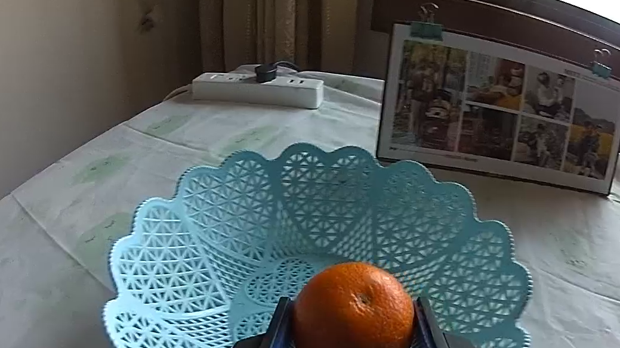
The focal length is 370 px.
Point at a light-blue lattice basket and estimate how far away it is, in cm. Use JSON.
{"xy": [207, 260], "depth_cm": 21.6}
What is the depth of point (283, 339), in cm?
9.9
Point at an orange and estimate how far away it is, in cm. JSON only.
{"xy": [353, 316], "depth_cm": 10.0}
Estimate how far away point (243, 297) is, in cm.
21.3
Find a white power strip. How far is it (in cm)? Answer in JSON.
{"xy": [240, 88], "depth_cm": 45.8}
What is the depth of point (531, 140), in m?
0.356
